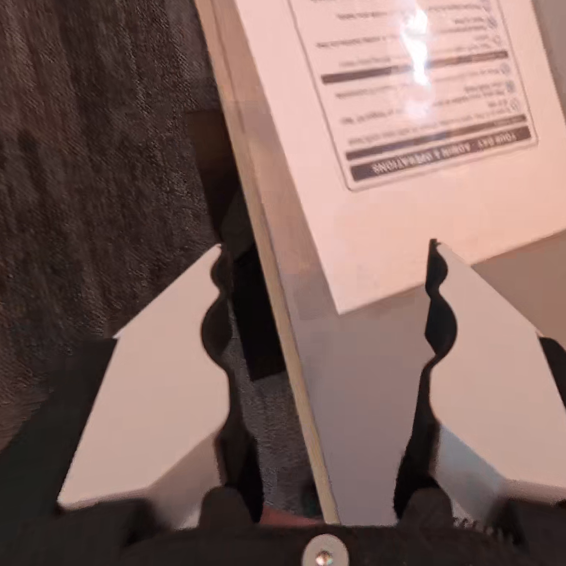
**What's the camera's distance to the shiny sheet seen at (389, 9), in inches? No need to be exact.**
8 in

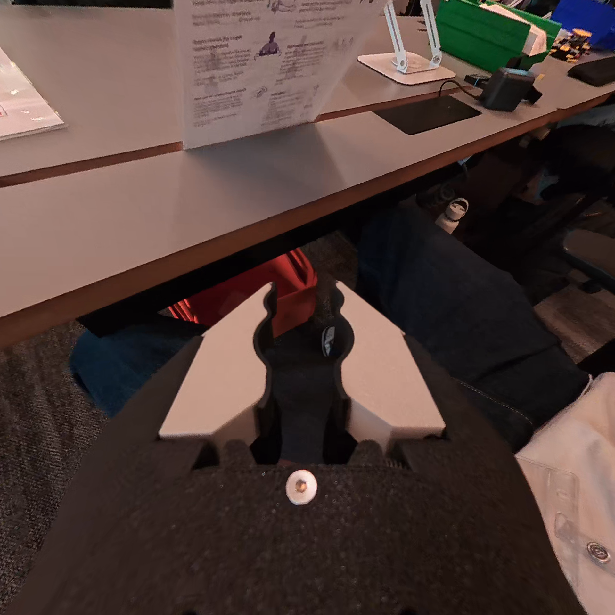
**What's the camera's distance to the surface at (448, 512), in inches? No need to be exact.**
2 in

